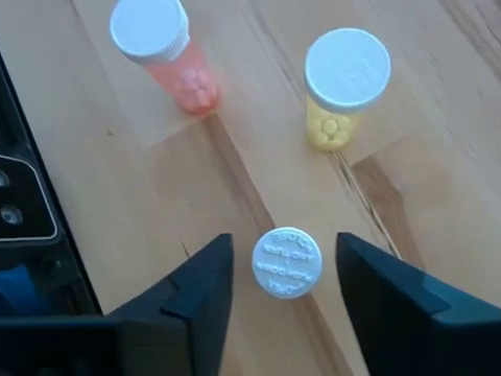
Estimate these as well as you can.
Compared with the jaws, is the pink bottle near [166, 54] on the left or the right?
left
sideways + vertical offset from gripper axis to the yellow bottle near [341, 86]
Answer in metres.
0.015 metres right, 0.049 metres up
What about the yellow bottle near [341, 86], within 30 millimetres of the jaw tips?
no
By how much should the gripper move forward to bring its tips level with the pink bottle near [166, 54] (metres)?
0.029 metres
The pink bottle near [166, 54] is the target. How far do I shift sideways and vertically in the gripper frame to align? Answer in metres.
0.042 metres left, 0.058 metres up
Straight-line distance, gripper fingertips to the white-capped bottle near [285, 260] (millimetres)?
5 millimetres
